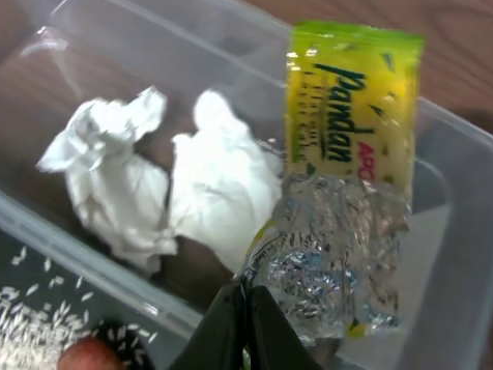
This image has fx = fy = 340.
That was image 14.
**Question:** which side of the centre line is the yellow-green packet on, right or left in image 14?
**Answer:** right

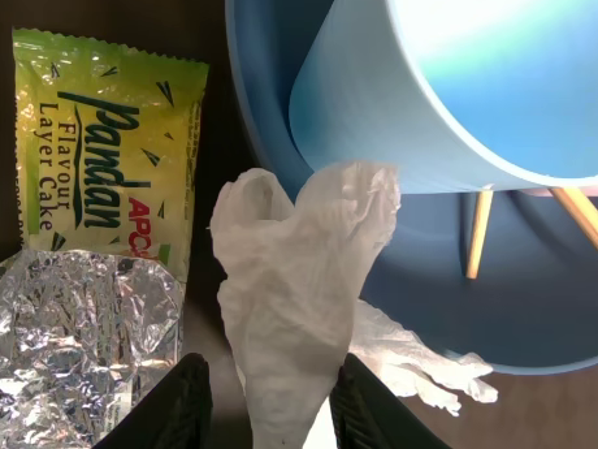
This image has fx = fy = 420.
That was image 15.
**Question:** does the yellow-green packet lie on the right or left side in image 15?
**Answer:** left

